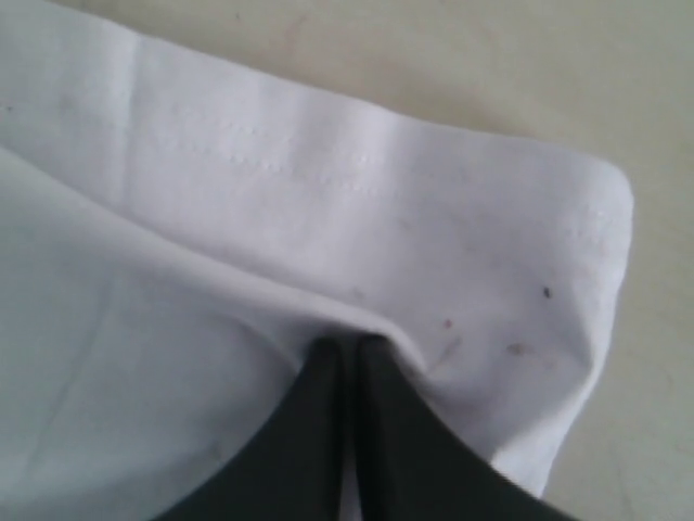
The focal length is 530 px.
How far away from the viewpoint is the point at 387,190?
109 mm

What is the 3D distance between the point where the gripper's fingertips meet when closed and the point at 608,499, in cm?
6.5

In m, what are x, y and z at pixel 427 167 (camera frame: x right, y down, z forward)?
(0.017, -0.015, 0.110)

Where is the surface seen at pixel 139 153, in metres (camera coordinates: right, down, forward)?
(-0.039, -0.016, 0.102)

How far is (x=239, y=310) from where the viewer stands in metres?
0.107

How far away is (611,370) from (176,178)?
101mm

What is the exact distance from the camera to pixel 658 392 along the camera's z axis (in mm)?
121

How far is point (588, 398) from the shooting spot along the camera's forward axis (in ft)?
0.388

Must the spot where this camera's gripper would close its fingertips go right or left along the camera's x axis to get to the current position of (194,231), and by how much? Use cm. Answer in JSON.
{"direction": "left", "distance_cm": 2.9}

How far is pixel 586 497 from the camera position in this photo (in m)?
0.120

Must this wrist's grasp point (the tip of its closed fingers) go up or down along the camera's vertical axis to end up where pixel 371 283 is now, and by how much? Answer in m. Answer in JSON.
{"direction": "up", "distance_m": 0.023}

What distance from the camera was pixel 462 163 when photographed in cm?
11.0

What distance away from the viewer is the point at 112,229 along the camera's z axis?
4.02 inches

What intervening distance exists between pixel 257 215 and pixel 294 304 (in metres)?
0.019

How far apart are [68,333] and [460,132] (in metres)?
0.087

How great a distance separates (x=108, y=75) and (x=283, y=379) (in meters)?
0.068

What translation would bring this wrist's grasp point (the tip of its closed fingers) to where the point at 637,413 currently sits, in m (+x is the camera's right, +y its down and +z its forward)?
(0.066, 0.007, 0.000)

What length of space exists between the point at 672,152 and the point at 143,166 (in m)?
0.110

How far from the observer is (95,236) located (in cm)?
10.2

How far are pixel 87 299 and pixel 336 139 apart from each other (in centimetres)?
5.8

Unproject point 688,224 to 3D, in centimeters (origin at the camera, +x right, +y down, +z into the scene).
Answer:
(7.5, -0.3, 11.9)

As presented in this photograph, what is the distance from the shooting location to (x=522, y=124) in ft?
0.367
